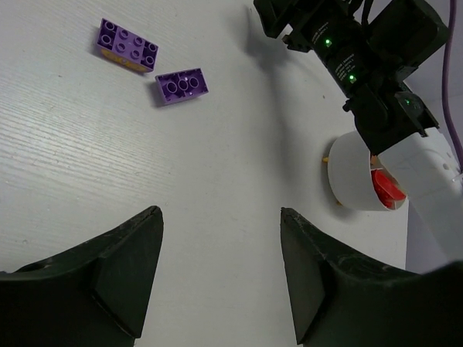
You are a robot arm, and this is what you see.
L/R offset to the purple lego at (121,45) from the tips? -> About 113 mm to the left, I think.
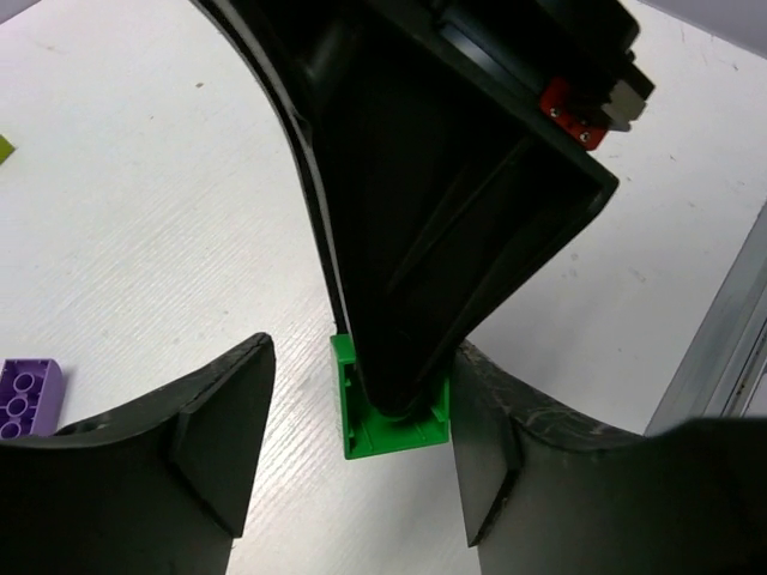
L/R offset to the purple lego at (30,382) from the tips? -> About 231 mm to the left, I think.
